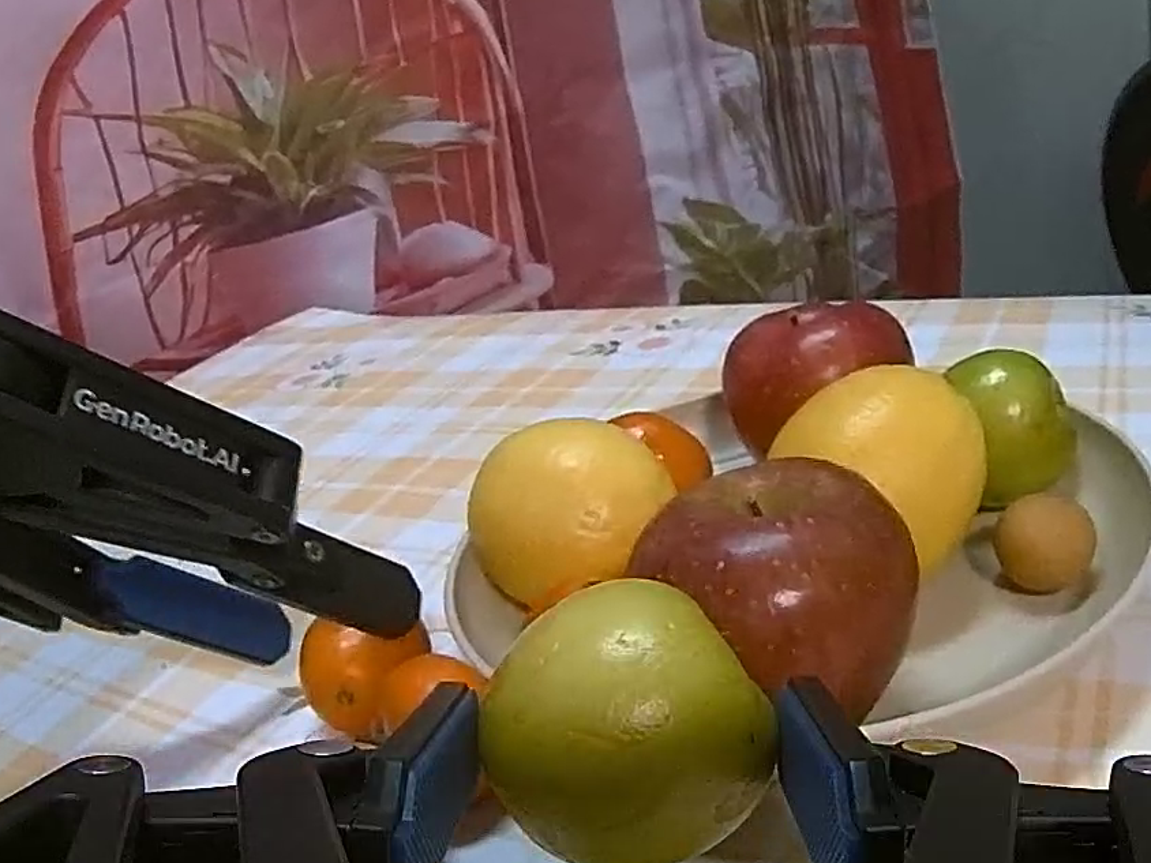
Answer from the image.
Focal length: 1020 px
Cutting the photo along a vertical line between the dark apple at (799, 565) and the yellow-green fruit at (625, 736), which half, right or left, would the yellow-green fruit at (625, 736) end up in? Answer: left
Is the list [the yellow-green fruit at (625, 736), the dark apple] already sorted by image x from largest to smallest, with x growing rightward? Answer: no
If y counts upward from the bottom of the image, does max(y of the yellow-green fruit at (625, 736), y of the dark apple) equal the y of the yellow-green fruit at (625, 736)? Answer: no
Trimming the image from the bottom edge upward, which of the dark apple or the yellow-green fruit at (625, 736) stays visible longer? Answer: the dark apple
If someone said the dark apple is nearer the camera than the yellow-green fruit at (625, 736), would they be right or wrong? Answer: wrong
